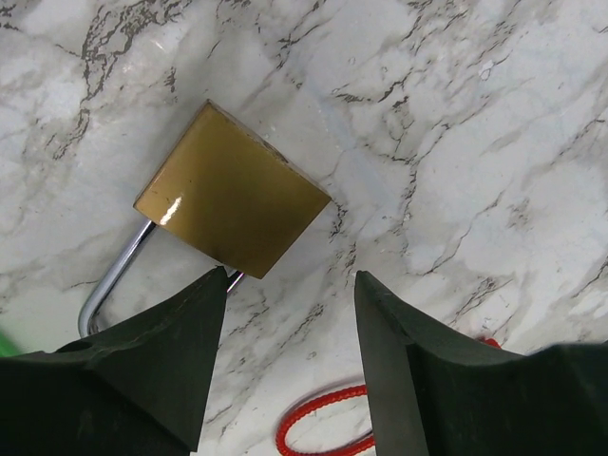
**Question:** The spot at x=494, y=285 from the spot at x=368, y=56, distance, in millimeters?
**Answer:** approximately 140 mm

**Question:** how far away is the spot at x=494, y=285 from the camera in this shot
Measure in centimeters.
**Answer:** approximately 20.2 cm

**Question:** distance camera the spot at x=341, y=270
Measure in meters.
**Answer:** approximately 0.175 m

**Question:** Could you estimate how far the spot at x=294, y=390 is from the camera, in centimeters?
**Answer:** approximately 20.3 cm

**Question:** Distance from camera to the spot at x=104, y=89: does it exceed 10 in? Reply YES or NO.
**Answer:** NO

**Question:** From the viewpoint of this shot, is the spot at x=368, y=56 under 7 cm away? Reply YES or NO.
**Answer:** NO

